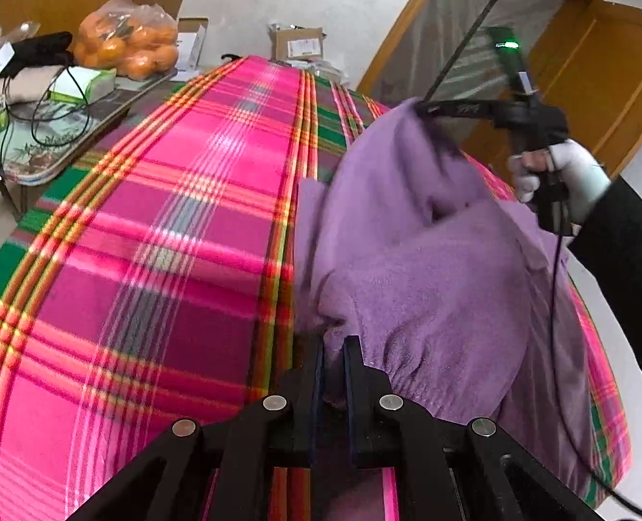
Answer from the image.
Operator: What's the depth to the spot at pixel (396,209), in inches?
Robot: 9.2
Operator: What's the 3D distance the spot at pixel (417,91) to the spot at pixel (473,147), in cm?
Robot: 49.1
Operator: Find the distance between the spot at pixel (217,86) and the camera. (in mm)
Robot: 316
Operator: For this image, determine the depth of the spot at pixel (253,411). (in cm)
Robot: 7.2
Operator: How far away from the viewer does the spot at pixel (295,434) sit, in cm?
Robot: 6.7
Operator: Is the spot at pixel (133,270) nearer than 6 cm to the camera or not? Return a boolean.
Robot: False
